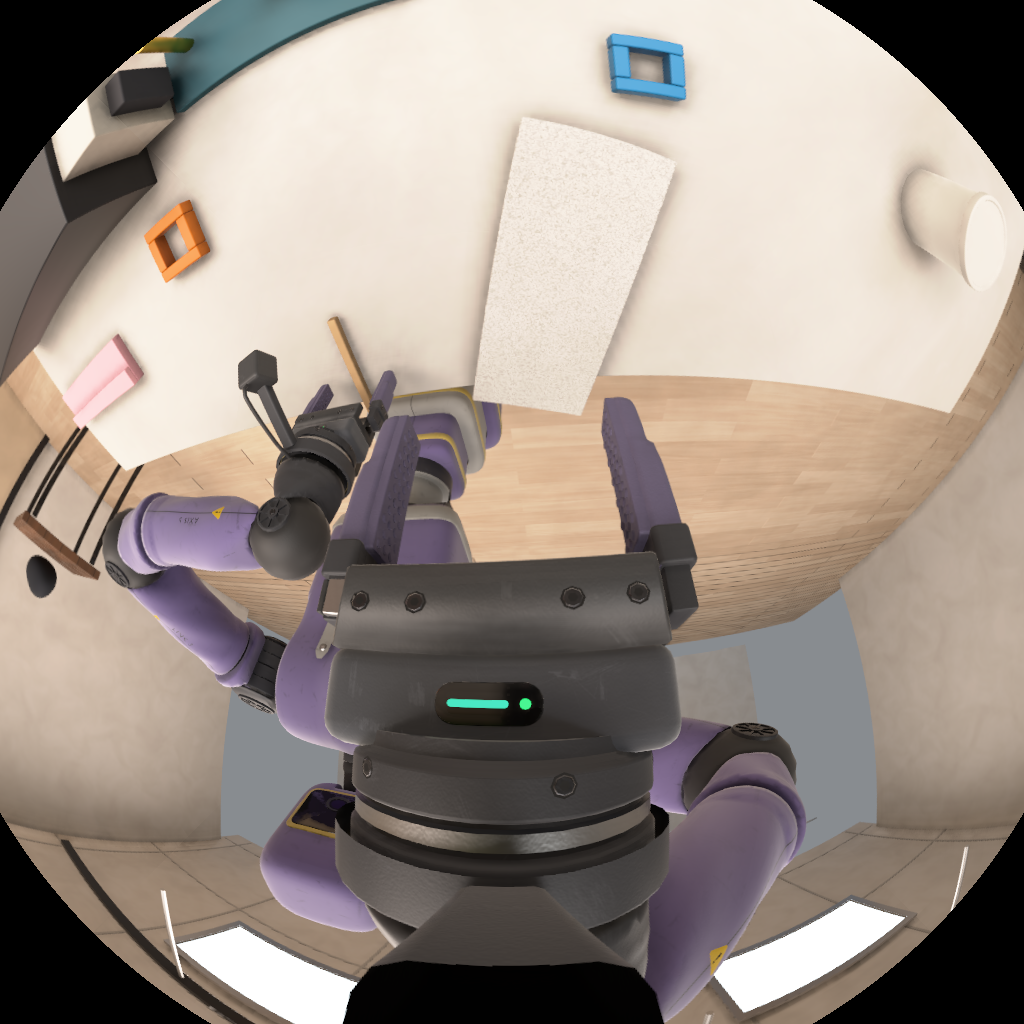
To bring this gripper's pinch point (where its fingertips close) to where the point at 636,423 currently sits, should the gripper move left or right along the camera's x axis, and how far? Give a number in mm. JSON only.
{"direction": "right", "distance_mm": 41}

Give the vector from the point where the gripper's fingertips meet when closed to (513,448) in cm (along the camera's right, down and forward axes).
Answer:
(0.8, -23.8, 138.3)

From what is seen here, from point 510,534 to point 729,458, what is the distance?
4.190ft

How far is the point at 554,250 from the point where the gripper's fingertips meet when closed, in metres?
0.209

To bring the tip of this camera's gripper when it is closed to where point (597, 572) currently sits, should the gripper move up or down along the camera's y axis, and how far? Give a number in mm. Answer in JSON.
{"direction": "down", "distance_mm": 45}

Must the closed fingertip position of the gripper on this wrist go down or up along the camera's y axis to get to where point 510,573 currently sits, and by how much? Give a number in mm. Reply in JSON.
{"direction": "down", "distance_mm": 45}

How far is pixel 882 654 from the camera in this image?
2.146m

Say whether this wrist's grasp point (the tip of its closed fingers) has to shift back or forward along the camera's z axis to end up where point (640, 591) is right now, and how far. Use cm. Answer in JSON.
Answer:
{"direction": "back", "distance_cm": 6.1}

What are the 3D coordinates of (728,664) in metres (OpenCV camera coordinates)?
(4.020, 2.832, 5.390)

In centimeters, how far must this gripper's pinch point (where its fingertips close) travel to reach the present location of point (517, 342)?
21.9

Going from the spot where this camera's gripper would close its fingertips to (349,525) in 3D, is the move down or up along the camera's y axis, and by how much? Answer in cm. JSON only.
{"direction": "down", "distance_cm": 3.7}

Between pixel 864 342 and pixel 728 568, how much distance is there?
108.48 inches

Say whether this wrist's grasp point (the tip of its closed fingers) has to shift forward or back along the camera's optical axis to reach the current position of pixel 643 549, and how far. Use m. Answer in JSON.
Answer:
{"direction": "back", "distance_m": 0.035}

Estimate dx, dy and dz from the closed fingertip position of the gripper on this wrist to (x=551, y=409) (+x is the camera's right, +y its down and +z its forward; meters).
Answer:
(0.045, -0.078, 0.248)

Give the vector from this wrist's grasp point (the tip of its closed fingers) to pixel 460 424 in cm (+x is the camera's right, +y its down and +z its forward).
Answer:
(-8.8, -12.0, 48.4)

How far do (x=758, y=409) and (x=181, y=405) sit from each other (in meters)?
1.822

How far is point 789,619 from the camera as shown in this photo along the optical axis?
4.376 meters

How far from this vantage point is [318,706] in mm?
285

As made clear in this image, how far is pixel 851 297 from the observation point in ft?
0.718

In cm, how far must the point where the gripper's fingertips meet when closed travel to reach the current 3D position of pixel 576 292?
21.4
